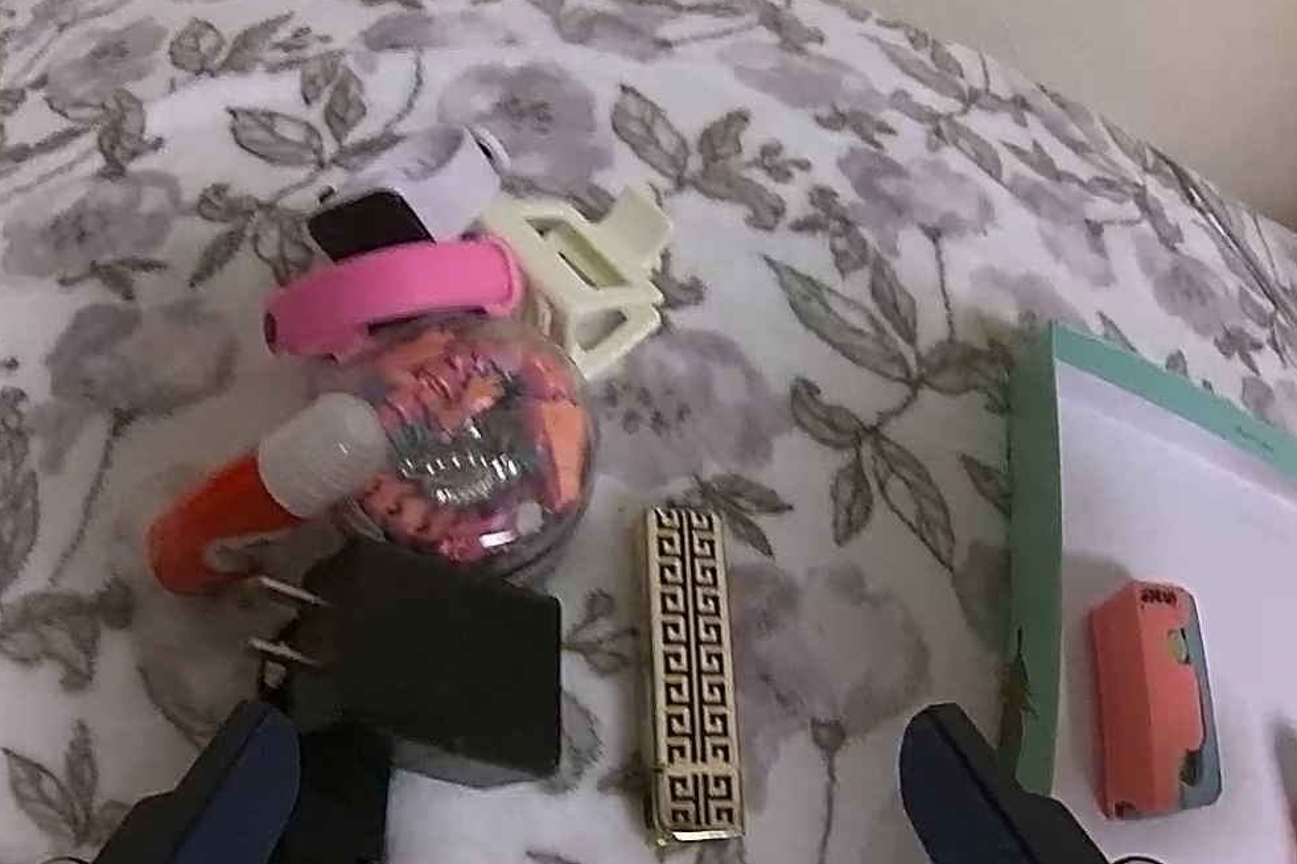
Claim one: the black plug sits left of the gold patterned bar. Claim two: the black plug sits right of the gold patterned bar. Which claim is false, the first claim or the second claim? The second claim.
In this photo, which edge of the black plug faces toward the gold patterned bar: right or left? Right.
